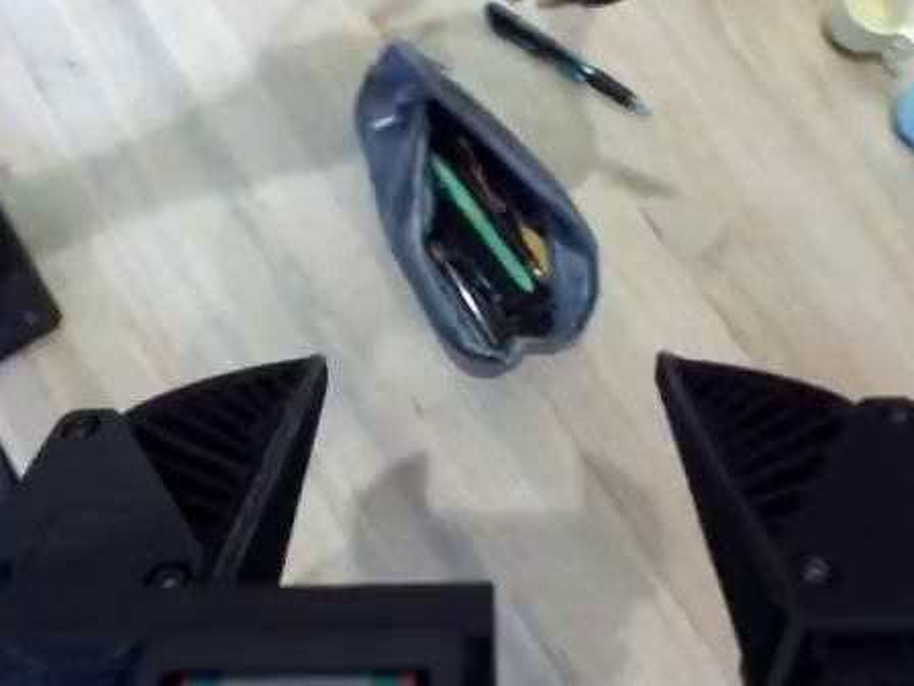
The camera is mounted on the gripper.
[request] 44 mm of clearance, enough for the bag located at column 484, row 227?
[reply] nope
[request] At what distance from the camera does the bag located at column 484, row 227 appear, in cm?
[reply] Roughly 49.1 cm.
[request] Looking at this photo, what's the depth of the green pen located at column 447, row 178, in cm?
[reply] Depth: 49.4 cm.
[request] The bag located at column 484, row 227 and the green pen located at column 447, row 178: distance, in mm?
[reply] They're about 41 mm apart.
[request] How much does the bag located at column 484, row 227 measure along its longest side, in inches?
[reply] That's around 8.7 in.
